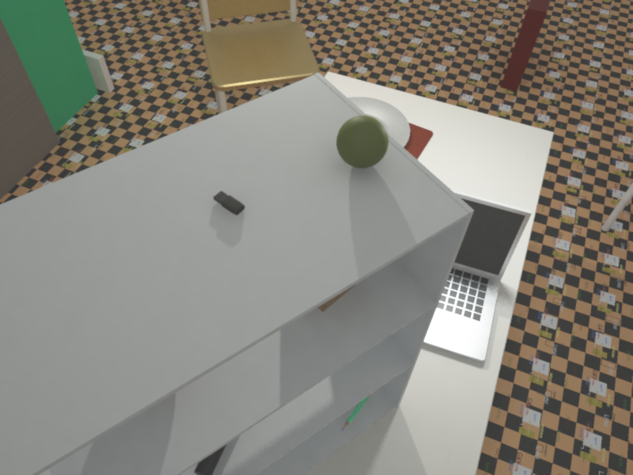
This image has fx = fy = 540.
Looking at this photo, what's the depth of the spot at pixel (298, 452), in inches? Roughly is fine. Say it as you would aloud. Answer: Thirty-eight inches.
Which is farther away in this picture, the USB stick at (229, 203) or the spot at pixel (520, 127)? Answer: The spot at pixel (520, 127).
Quick check: how far is the spot at pixel (459, 333) from the USB stick at (229, 203), in inches? Roughly is fine. Say it as you would aloud. Answer: Twenty-seven inches.
At what distance from the camera does the ball at (362, 142) appear, in inches? Roughly is fine. Say it as you would aloud. Answer: Twenty-two inches.
Which sits in front relative to the camera, the spot at pixel (524, 285) or the spot at pixel (119, 150)? Answer: The spot at pixel (524, 285).
